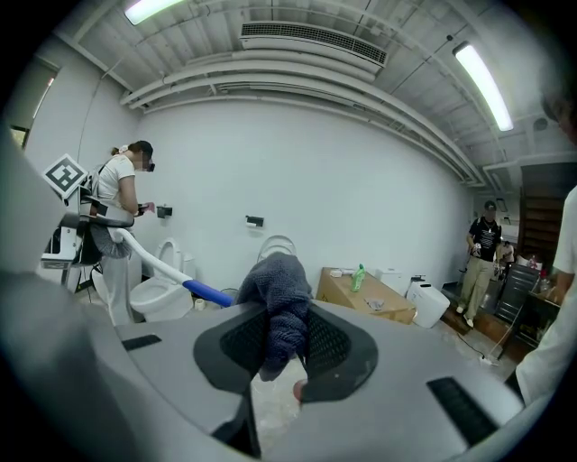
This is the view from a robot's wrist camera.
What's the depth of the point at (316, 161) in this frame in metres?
roughly 1.4 meters

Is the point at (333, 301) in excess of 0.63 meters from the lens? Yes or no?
yes

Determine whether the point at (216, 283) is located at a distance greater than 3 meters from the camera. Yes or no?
no

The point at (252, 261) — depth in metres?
roughly 1.4 meters

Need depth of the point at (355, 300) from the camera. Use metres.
roughly 0.8 meters

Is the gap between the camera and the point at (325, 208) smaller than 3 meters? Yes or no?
yes

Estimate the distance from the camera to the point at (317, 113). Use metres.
roughly 1.3 meters

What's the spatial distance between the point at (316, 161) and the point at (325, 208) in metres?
roughly 0.5 meters

